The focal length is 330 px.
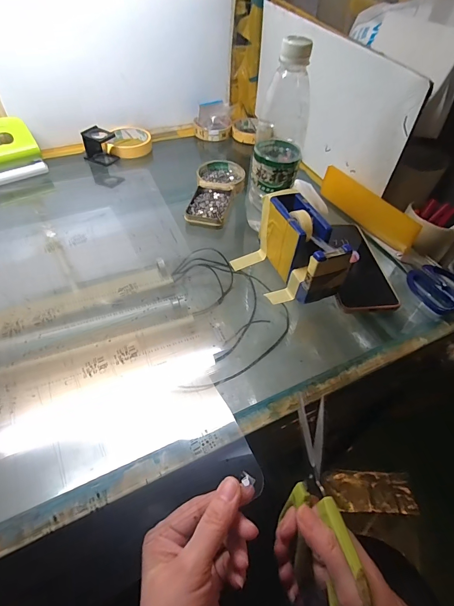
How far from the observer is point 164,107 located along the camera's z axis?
69.7 cm

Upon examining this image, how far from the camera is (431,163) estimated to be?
1.727 feet

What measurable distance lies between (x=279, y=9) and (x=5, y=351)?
70.5 centimetres

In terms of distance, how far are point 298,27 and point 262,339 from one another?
20.84 inches

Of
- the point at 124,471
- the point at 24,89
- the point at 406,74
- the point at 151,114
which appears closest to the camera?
the point at 124,471

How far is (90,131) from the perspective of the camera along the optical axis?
602 mm

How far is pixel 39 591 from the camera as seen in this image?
45.2 cm

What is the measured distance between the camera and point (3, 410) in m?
0.303

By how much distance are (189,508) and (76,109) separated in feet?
2.324

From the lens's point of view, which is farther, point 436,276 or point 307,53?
point 436,276

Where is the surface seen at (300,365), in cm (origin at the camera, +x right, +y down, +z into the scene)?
(12.3, 10.4, 54.2)

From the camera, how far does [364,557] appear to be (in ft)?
0.786

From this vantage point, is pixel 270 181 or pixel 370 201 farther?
pixel 370 201

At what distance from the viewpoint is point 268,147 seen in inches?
18.07

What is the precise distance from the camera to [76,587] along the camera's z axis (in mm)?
481

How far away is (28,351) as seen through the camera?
1.128 feet

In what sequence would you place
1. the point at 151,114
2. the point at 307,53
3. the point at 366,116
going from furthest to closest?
the point at 151,114, the point at 366,116, the point at 307,53

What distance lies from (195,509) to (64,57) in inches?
28.99

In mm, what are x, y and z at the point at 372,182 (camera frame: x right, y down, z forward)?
(226, -186, 506)

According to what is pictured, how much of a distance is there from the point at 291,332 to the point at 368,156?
0.305m

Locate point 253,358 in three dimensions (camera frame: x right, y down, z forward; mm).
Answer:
(45, 94, 546)

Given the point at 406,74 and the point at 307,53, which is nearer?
the point at 307,53

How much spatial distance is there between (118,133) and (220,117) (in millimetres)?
218
